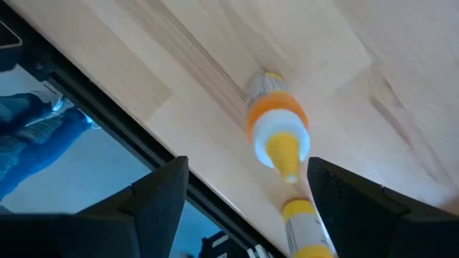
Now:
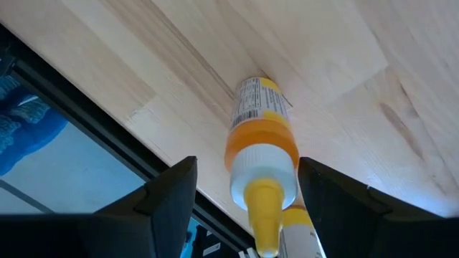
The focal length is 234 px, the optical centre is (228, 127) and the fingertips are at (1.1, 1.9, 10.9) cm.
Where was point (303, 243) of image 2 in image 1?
[308, 227]
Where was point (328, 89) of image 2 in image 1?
[324, 85]
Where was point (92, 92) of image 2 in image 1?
[117, 94]
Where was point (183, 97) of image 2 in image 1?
[198, 96]
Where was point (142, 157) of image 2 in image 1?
[159, 155]
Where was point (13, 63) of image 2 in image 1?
[51, 70]
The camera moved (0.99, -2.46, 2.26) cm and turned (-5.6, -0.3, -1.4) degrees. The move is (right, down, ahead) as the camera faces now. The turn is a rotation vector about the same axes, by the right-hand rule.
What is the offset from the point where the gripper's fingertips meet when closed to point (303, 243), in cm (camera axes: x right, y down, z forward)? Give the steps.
Match in image 1: (308, 227)
Lens distortion: small
Corrected for the turn = (308, 227) rotated by (5.6, 0.3, 1.4) degrees = (304, 203)
Disparity in y = 203 - 243 = -40 px
Pixels from centre = 203 - 127 = 76 px
Depth = (focal length * move down - pixels from centre * move ahead) / disparity = (234 * (-2.46) - 76 * 2.26) / (-40) = (-575.64 - 171.76) / (-40) = -747.4 / (-40) = 18.7 cm
Right of the camera ~ 6.1 cm
Down from the camera ~ 9.4 cm
From the fingertips = (right, down, depth) - fingertips = (6.1, 9.4, 18.7) - (1.1, 1.9, 10.9) = (5.0, 7.5, 7.8) cm
Is that point where the fingertips would close? no
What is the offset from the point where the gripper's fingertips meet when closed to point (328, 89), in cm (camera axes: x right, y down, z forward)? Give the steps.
Match in image 1: (324, 85)
Lens distortion: small
Corrected for the turn = (324, 85) rotated by (5.6, 0.3, 1.4) degrees = (329, 63)
Disparity in y = 63 - 89 = -26 px
Pixels from centre = 63 - 127 = -64 px
Depth = (focal length * move down - pixels from centre * move ahead) / disparity = (234 * (-2.46) - (-64) * 2.26) / (-26) = (-575.64 - (-144.64)) / (-26) = -431 / (-26) = 16.6 cm
Right of the camera = (x - centre x) * depth / focal length = (328 - 228) * 16.6 / 234 = 7.1 cm
Down from the camera = (y - centre y) * depth / focal length = (89 - 127) * 16.6 / 234 = -2.7 cm
From the fingertips = (right, down, depth) - fingertips = (7.1, -2.7, 16.6) - (1.1, 1.9, 10.9) = (6.0, -4.6, 5.7) cm
Is that point where the fingertips would close? no
